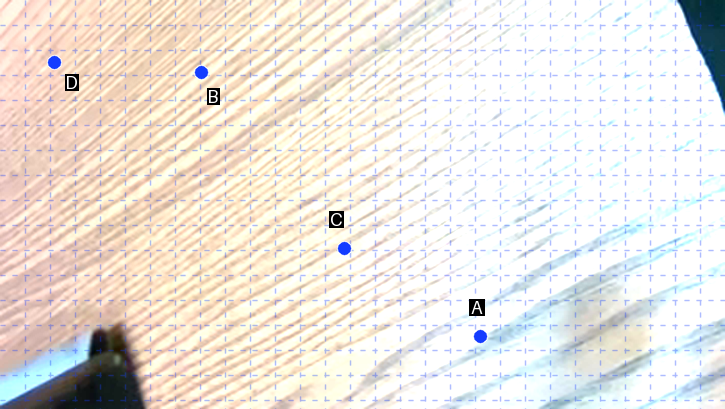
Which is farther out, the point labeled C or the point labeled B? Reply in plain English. The point labeled B, it's more distant.
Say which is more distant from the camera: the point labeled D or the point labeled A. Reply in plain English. It's the point labeled D.
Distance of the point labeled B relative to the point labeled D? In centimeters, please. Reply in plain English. 8.9 cm or so.
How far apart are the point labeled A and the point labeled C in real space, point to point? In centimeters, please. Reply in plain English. It comes to 5.3 cm.
